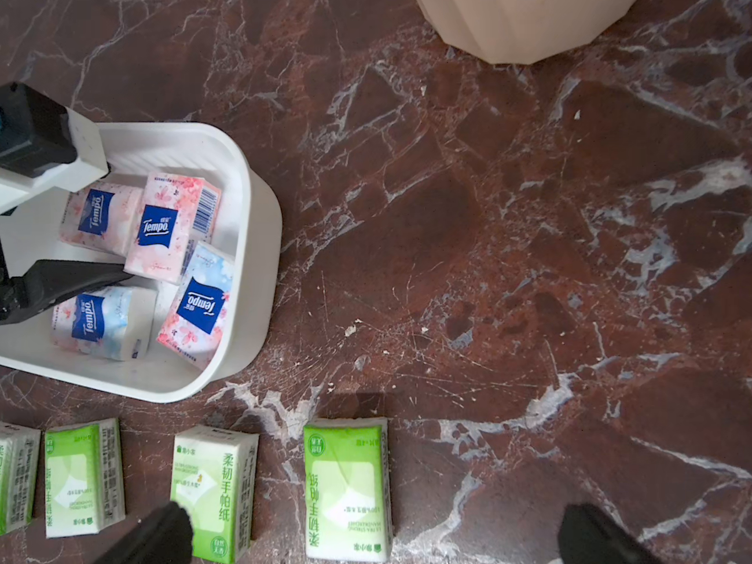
**Along the image's horizontal, which way should someone push the pink packet located at (103, 209) to move it toward the green packet located at (347, 443), right or left?**
Right

**The pink packet located at (103, 209) sits toward which compass direction, east or west, if this photo was taken with the camera level and looking south?**
East

**If you cropped rows off the top of the photo one at a time, which of the pink packet located at (103, 209) or the green packet located at (347, 443) would disappear first?**
The pink packet

